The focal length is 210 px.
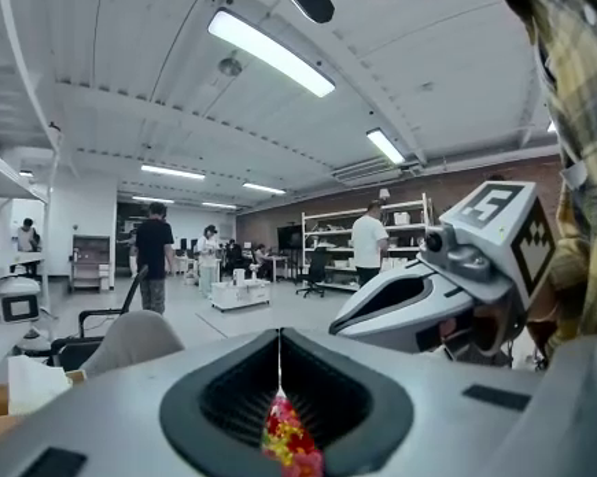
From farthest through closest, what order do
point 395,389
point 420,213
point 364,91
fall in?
1. point 420,213
2. point 364,91
3. point 395,389

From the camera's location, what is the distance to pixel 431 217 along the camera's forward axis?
3753mm

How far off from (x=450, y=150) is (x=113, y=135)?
240.88 inches

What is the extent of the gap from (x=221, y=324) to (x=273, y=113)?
10.022 ft

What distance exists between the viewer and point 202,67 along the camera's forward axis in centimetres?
159.6

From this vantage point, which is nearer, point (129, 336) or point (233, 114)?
point (129, 336)

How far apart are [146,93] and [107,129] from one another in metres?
1.213

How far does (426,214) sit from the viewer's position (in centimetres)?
368.8

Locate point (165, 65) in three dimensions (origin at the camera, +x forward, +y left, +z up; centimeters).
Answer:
(143.9, 129.6, 175.9)

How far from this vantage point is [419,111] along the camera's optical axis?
96.97 inches

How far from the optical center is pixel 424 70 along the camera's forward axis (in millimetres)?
1706

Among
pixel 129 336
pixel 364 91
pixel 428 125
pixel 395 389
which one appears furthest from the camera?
pixel 428 125

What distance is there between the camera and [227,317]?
9.740ft

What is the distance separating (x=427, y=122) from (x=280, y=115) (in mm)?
2233

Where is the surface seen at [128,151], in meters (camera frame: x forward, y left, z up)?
(2.963, 3.175, 1.647)

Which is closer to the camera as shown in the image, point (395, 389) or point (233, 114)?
point (395, 389)

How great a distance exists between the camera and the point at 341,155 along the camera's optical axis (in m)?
3.984

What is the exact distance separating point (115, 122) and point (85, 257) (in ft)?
10.430

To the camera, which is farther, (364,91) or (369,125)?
(369,125)

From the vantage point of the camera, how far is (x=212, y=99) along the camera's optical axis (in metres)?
2.111

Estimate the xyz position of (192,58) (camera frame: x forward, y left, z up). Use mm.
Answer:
(1446, 980, 1759)

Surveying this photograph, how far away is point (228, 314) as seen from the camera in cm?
309.3

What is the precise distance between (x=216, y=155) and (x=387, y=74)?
10.384 ft
